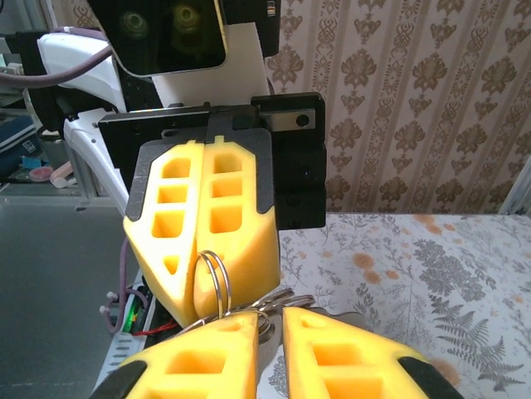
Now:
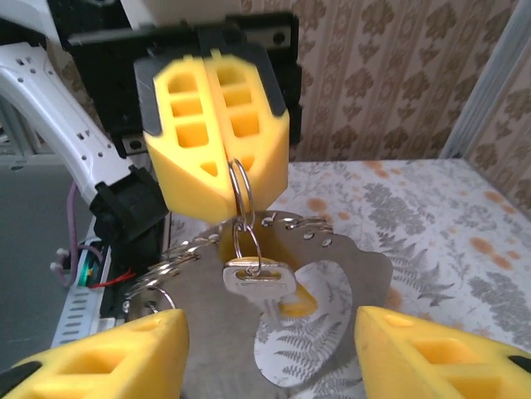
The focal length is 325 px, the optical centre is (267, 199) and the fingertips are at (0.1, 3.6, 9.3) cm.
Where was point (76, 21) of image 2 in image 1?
[141, 98]
